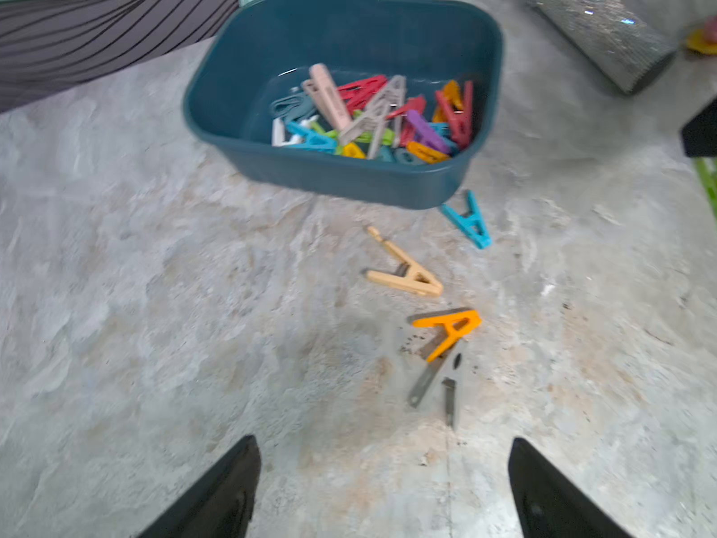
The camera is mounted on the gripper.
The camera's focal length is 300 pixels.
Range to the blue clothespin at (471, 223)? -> 0.245 m
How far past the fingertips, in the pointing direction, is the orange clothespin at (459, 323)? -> 0.121 m
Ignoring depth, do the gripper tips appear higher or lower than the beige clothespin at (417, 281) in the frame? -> lower
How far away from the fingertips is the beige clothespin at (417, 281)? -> 0.150 m
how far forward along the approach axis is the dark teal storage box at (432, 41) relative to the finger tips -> 0.277 m
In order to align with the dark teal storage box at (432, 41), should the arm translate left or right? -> right
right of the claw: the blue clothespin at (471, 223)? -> yep
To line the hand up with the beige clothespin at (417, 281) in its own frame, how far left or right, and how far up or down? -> 0.027 m right, 0.024 m down
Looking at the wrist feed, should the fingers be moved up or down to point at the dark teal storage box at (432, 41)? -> up
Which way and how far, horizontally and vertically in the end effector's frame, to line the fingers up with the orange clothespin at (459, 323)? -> 0.056 m right, 0.044 m down
